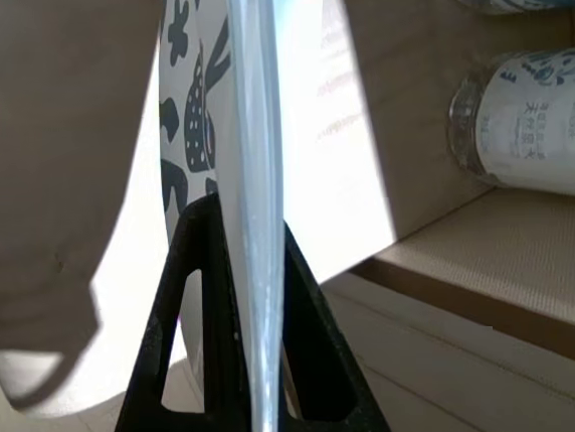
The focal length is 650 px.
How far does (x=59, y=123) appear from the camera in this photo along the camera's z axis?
24.7 centimetres

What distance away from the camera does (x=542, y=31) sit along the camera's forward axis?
38.3 centimetres

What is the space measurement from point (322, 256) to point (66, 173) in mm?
136

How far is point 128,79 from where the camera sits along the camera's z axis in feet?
0.850

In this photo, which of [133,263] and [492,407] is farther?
[492,407]

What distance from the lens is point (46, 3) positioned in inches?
9.31

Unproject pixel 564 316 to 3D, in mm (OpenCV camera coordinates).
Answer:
(101, 38, 263)

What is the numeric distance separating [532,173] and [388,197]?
0.066 m

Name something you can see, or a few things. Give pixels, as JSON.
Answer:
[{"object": "pouch", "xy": [246, 26]}]

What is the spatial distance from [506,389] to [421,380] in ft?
0.482

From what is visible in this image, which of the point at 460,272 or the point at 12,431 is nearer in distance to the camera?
the point at 460,272

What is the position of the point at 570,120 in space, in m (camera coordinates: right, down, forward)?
(0.116, -0.040, 0.301)

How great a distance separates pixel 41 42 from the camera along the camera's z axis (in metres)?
0.238

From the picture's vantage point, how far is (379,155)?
0.339 m

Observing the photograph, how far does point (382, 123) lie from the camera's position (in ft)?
1.105

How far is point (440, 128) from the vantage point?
0.359 meters

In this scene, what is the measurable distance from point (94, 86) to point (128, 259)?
0.074 m

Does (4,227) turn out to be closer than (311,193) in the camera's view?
Yes
